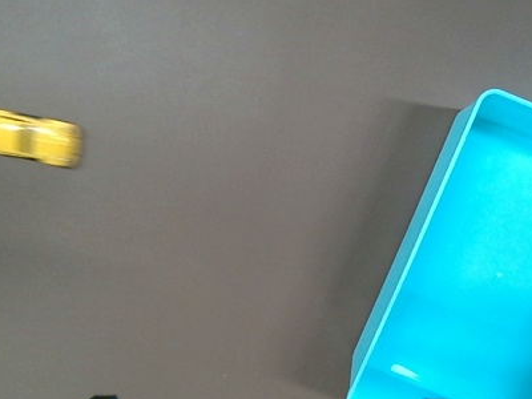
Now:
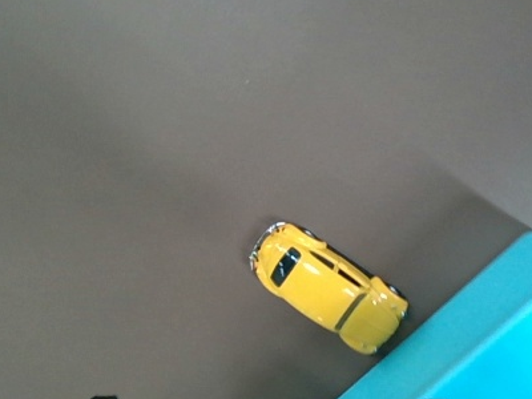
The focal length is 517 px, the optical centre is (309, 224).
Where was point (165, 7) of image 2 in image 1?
[193, 78]
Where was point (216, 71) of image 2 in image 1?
[237, 101]
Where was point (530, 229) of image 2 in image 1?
[459, 110]
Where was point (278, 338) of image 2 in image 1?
[341, 243]
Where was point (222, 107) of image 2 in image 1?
[249, 120]
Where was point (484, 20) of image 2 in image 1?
[377, 3]
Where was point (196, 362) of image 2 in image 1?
[298, 280]
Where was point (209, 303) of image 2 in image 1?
[291, 240]
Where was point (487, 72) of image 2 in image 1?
[392, 31]
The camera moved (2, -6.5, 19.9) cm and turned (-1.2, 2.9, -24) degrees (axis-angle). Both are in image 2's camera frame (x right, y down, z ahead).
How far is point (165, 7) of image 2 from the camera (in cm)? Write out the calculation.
In image 1: (193, 78)
Lens distortion: small
Without the rotation = (193, 78) rotated by (1.2, -2.9, 24) degrees = (238, 24)
Disparity in x = 238 - 165 = 73 px
Pixels from centre = 238 - 309 = -71 px
Depth = (focal length * move right - pixels from centre * move ahead) / disparity = (517 * 2 - (-71) * 19.9) / 73 = (1034 - (-1412.9)) / 73 = 2446.9 / 73 = 33.5 cm
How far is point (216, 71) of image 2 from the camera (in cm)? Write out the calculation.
In image 1: (237, 101)
Lens distortion: small
Without the rotation = (237, 101) rotated by (1.2, -2.9, 24) degrees = (270, 65)
Disparity in x = 270 - 216 = 54 px
Pixels from centre = 270 - 309 = -39 px
Depth = (focal length * move right - pixels from centre * move ahead) / disparity = (517 * 2 - (-39) * 19.9) / 54 = (1034 - (-776.1)) / 54 = 1810.1 / 54 = 33.5 cm
